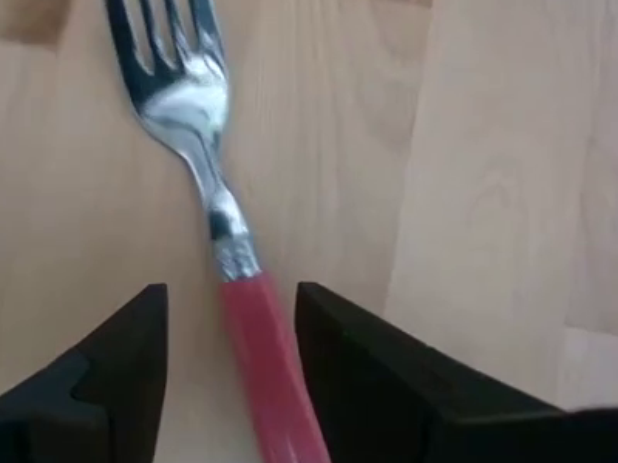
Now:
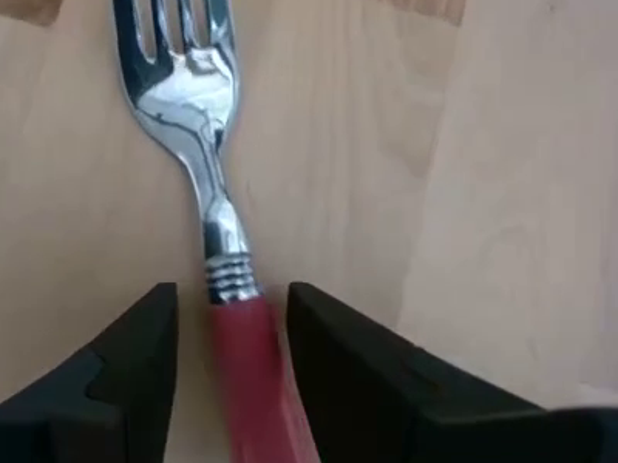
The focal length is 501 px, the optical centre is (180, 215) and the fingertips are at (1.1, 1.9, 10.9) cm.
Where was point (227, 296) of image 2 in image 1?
[233, 273]
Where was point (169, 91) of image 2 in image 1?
[168, 97]
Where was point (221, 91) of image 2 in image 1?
[216, 93]
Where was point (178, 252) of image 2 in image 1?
[186, 239]
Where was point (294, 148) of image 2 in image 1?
[285, 138]
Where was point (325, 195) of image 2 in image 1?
[316, 177]
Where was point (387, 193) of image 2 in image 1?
[372, 169]
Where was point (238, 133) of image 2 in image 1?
[233, 129]
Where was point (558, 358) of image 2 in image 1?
[540, 307]
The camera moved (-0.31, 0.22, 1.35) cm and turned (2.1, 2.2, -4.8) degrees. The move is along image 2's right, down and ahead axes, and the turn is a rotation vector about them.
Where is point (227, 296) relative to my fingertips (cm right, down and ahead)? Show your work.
Same point in image 1: (233, 273)
Lens distortion: small
With the camera's turn undone = (233, 273) rotated by (-2.1, -2.2, 4.8) degrees = (208, 295)
Shift in x = 208 - 227 = -19 px
Pixels from centre = 208 - 180 = 28 px
Depth = (focal length · move right - pixels from centre · move ahead) / shift = (501 · (-0.31) - 28 · 1.35) / (-19) = (-155.31 - 37.8) / (-19) = -193.11 / (-19) = 10.2 cm
Right of the camera = (x - centre x) · depth / focal length = (227 - 180) · 10.2 / 501 = 1.0 cm
Down from the camera = (y - centre y) · depth / focal length = (296 - 215) · 10.2 / 501 = 1.6 cm
From the fingertips = (right, down, depth) - fingertips = (1.0, 1.6, 10.2) - (1.1, 1.9, 10.9) = (-0.1, -0.3, -0.7) cm
Is that point where the fingertips would close? yes
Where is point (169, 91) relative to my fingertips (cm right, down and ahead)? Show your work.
Same point in image 1: (168, 97)
Lens distortion: small
With the camera's turn undone = (168, 97) rotated by (-2.1, -2.2, 4.8) degrees = (158, 115)
Shift in y = 115 - 91 = 24 px
Pixels from centre = 115 - 215 = -100 px
Depth = (focal length · move down - pixels from centre · move ahead) / shift = (501 · 0.22 - (-100) · 1.35) / 24 = (110.22 - (-135)) / 24 = 245.22 / 24 = 10.2 cm
Right of the camera = (x - centre x) · depth / focal length = (169 - 180) · 10.2 / 501 = -0.2 cm
Down from the camera = (y - centre y) · depth / focal length = (91 - 215) · 10.2 / 501 = -2.5 cm
From the fingertips = (right, down, depth) - fingertips = (-0.2, -2.5, 10.2) - (1.1, 1.9, 10.9) = (-1.3, -4.4, -0.7) cm
Is that point where the fingertips would close? no
